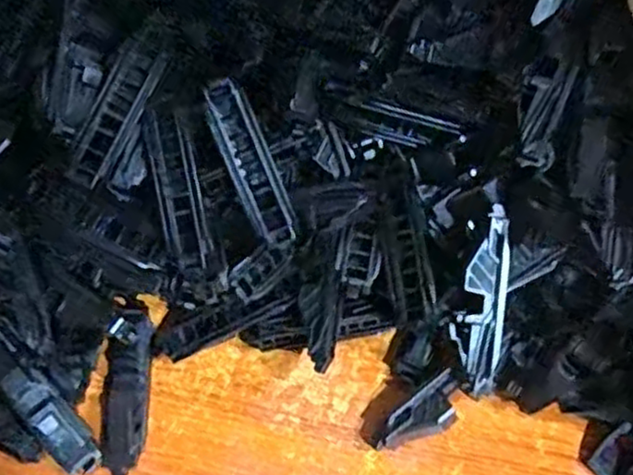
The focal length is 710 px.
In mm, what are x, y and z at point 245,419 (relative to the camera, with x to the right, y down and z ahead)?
(-34, 86, 337)

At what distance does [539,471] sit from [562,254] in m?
0.100

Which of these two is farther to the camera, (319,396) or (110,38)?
(319,396)

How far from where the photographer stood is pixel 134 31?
1.009 feet

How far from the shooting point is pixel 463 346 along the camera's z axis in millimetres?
307

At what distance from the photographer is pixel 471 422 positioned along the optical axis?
1.096ft

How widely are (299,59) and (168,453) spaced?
0.615ft

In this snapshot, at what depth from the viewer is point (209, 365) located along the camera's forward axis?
0.347 m

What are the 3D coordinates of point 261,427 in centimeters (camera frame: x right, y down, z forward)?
(-2.6, 8.9, 33.5)

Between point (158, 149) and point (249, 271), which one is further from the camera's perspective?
point (249, 271)

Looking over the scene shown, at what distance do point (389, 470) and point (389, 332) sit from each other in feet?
0.215

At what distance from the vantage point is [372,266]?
32.2 centimetres

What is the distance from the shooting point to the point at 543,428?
335 mm

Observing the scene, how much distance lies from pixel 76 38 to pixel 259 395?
0.183 metres

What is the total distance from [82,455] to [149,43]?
0.599 ft

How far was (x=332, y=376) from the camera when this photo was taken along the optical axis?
0.345m

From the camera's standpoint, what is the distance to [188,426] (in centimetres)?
33.4

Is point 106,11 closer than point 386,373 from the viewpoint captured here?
Yes

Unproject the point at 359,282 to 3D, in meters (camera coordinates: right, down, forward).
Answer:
(0.019, 0.020, 0.320)

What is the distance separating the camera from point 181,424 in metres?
0.334

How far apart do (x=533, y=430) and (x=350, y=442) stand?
86 mm
